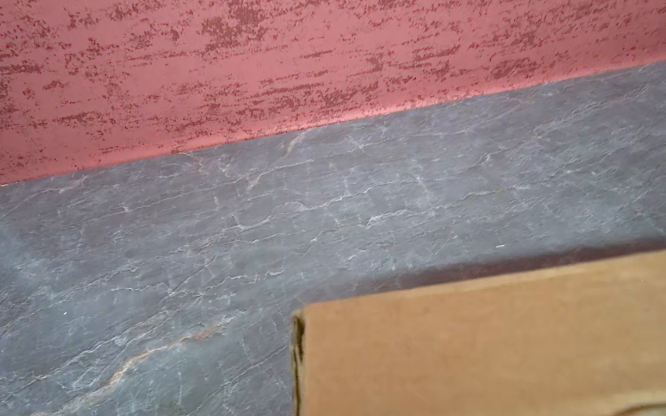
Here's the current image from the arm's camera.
Operator: Out of the point at column 256, row 296 and the point at column 262, row 57, which is closer in?
Robot: point at column 256, row 296
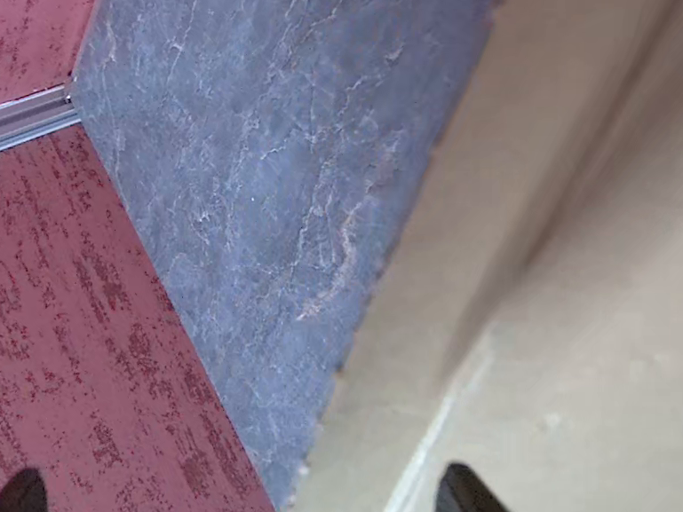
Operator: Out of the point at column 178, row 339 and the point at column 81, row 19, which is closer in?
Robot: point at column 81, row 19
